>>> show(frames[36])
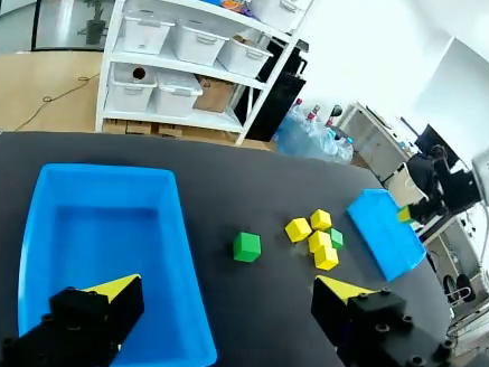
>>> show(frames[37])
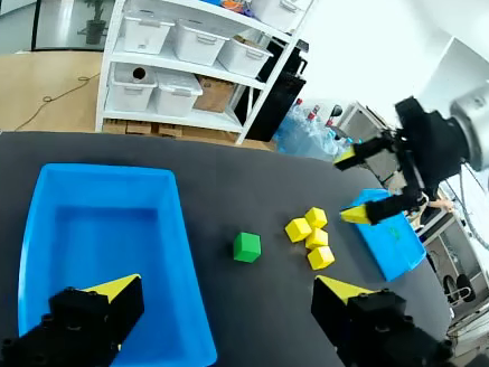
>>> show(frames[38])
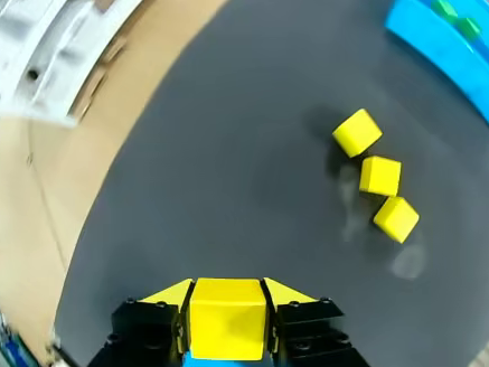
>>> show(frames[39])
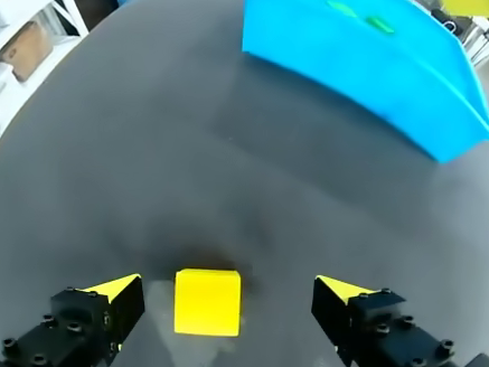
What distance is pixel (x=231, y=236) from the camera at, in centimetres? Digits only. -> 13.7
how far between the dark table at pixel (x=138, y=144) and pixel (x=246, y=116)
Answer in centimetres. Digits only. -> 7.9
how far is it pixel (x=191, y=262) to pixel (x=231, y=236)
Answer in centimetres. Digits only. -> 2.8
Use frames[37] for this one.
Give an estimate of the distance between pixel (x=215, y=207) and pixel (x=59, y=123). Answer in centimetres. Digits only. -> 152.4
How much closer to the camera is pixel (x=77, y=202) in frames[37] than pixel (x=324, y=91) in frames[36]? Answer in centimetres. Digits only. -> 204.8
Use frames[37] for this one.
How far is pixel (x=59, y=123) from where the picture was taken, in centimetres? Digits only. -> 119.4
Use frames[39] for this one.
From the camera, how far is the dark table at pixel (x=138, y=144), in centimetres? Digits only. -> 14.9
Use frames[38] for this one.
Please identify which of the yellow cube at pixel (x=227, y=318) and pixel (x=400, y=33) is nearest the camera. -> yellow cube at pixel (x=227, y=318)
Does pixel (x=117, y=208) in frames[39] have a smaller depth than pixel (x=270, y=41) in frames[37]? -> Yes
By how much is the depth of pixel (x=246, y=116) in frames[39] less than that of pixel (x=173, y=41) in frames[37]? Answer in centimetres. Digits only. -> 115.0
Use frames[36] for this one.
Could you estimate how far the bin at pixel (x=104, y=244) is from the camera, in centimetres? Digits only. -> 24.5
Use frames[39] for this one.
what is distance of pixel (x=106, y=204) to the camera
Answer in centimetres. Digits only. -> 13.4
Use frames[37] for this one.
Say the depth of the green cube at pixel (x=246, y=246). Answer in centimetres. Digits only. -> 31.4
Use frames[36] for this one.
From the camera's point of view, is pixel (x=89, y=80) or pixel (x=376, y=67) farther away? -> pixel (x=376, y=67)
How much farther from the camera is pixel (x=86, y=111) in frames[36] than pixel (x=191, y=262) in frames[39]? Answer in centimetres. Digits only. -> 126.0
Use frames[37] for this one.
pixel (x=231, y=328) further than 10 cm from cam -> Yes
